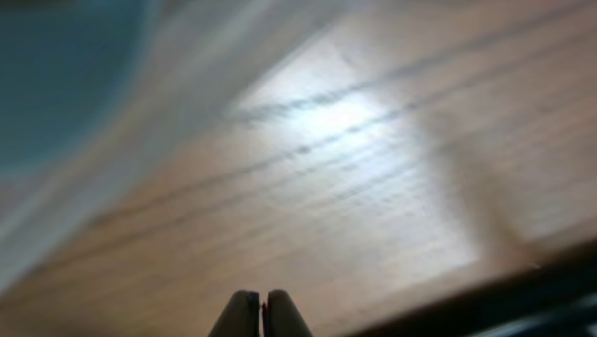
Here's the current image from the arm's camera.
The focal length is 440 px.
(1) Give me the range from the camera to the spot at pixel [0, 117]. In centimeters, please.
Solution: Roughly 15.1 cm from the viewpoint.
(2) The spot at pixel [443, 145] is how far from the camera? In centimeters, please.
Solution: About 17.9 cm.
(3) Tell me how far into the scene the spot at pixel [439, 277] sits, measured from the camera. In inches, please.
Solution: I'd say 8.7 in.
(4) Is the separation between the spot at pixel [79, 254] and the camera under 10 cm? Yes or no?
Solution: no
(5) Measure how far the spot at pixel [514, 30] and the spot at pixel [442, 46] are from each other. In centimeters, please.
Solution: 2.5 cm
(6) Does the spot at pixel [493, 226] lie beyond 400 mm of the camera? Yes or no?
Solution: no
